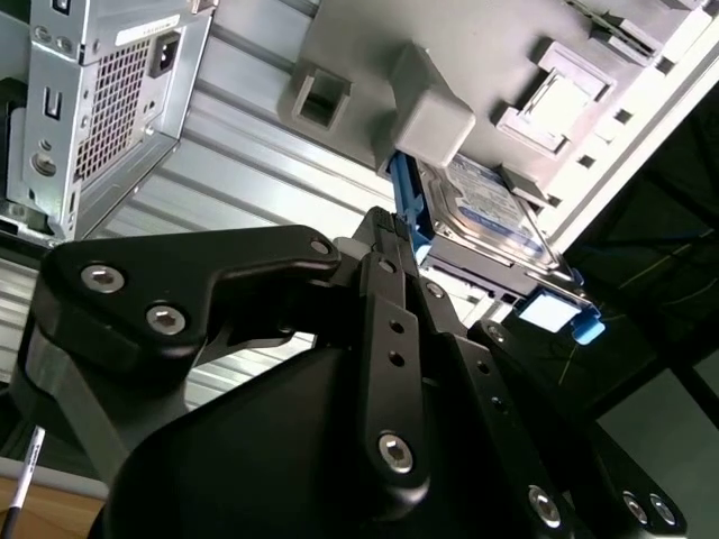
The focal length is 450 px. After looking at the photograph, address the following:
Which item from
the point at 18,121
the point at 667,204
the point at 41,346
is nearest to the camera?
the point at 41,346

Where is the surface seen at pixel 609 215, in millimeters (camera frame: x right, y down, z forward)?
(732, -152, 1284)

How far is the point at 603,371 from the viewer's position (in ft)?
5.496

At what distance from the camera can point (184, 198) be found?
1.217ft

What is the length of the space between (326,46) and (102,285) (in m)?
0.276

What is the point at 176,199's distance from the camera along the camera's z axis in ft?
1.219

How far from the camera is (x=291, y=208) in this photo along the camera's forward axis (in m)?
0.377

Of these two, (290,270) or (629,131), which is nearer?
(290,270)

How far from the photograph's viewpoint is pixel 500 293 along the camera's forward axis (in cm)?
23.3

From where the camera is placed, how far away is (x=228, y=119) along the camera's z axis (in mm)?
333

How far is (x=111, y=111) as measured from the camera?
0.231 m

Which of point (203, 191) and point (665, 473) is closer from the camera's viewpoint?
point (203, 191)

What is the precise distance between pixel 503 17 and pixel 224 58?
19.1 cm

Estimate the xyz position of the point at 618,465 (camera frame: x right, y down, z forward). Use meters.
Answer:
(0.053, 0.040, 0.089)

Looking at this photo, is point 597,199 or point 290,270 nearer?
point 290,270

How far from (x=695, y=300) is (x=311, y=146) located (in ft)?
5.391

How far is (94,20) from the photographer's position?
148 mm

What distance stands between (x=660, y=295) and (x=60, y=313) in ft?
5.771

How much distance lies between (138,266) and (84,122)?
125 mm

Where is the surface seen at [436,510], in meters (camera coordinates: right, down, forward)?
(0.012, 0.037, 0.067)

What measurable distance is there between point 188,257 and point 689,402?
1.902 meters

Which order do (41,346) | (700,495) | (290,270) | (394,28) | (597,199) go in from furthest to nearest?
(700,495)
(597,199)
(394,28)
(290,270)
(41,346)

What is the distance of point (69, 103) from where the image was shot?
0.158 meters
